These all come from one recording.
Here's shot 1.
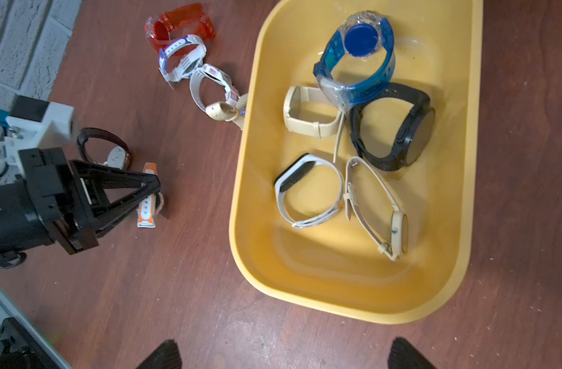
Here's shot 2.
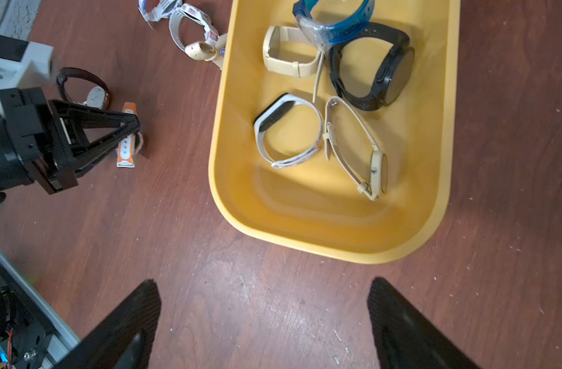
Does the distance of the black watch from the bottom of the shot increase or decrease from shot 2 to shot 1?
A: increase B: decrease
B
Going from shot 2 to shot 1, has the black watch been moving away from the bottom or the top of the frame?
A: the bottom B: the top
B
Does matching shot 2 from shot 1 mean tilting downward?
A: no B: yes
B
